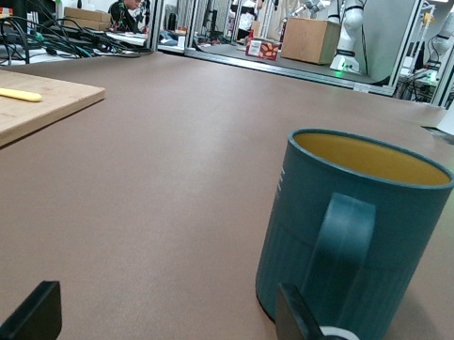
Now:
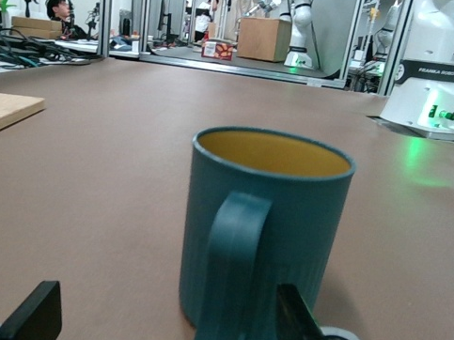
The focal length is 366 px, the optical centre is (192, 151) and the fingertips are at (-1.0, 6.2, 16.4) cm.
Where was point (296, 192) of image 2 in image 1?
[402, 198]
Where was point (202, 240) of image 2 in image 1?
[296, 238]
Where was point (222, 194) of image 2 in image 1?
[325, 195]
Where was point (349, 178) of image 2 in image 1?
[449, 190]
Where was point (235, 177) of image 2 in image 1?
[339, 179]
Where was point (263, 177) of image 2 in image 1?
[372, 182]
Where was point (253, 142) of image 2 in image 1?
[341, 146]
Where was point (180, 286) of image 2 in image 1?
[259, 282]
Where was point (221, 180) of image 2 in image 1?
[322, 181]
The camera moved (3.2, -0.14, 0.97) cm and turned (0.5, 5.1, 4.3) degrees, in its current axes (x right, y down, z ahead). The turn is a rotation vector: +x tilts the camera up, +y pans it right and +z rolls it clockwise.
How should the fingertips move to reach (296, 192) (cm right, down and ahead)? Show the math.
Match in image 1: (402, 198)
Lens distortion: small
Without the rotation = (402, 198) rotated by (-0.5, -5.1, -4.3) degrees = (364, 185)
Disparity in x = 364 − 296 = 68 px
Pixels from centre = 364 − 192 = 172 px
Depth = (focal length × move right − pixels from centre × move ahead) ÷ disparity = (366 × 3.2 − 172 × 0.97) ÷ 68 = (1171.2 − 166.84) ÷ 68 = 1004.36 ÷ 68 = 14.8 cm
Right of the camera = (x − centre x) × depth ÷ focal length = (296 − 192) × 14.8 ÷ 366 = 4.2 cm
Down from the camera = (y − centre y) × depth ÷ focal length = (192 − 151) × 14.8 ÷ 366 = 1.7 cm
Offset = (right, down, depth) − fingertips = (4.2, 1.7, 14.8) − (-1.0, 6.2, 16.4) = (5.2, -4.5, -1.6) cm
Between the fingers? no
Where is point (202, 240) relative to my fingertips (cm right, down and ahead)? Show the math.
Match in image 1: (296, 238)
Lens distortion: small
Without the rotation = (296, 238) rotated by (-0.5, -5.1, -4.3) degrees = (268, 233)
Disparity in x = 268 − 202 = 66 px
Pixels from centre = 268 − 192 = 76 px
Depth = (focal length × move right − pixels from centre × move ahead) ÷ disparity = (366 × 3.2 − 76 × 0.97) ÷ 66 = (1171.2 − 73.72) ÷ 66 = 1097.48 ÷ 66 = 16.6 cm
Right of the camera = (x − centre x) × depth ÷ focal length = (202 − 192) × 16.6 ÷ 366 = 0.5 cm
Down from the camera = (y − centre y) × depth ÷ focal length = (240 − 151) × 16.6 ÷ 366 = 4.0 cm
Offset = (right, down, depth) − fingertips = (0.5, 4.0, 16.6) − (-1.0, 6.2, 16.4) = (1.5, -2.2, 0.2) cm
Between the fingers? no
